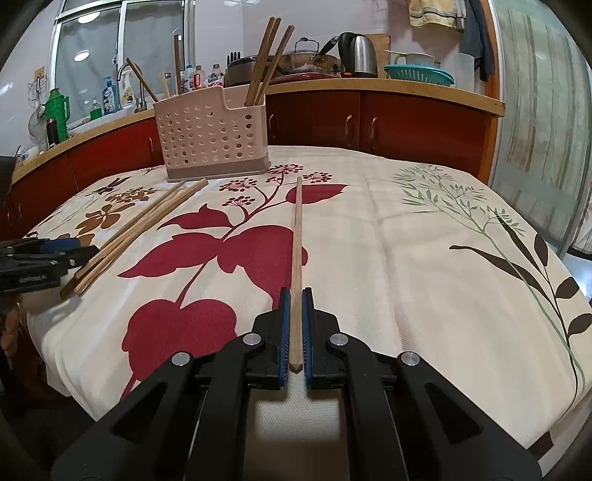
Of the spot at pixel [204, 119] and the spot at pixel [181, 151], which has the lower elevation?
It's the spot at pixel [181, 151].

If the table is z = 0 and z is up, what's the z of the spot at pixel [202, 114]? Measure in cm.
It's 10.5 centimetres up.

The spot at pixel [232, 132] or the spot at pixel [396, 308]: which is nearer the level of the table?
It's the spot at pixel [396, 308].

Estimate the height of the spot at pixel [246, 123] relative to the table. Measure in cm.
Its height is 8.0 centimetres.

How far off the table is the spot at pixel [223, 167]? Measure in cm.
Its height is 1.5 centimetres.

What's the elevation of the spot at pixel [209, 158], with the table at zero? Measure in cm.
Its height is 3.3 centimetres.

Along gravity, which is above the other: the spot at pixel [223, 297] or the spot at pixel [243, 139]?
The spot at pixel [243, 139] is higher.

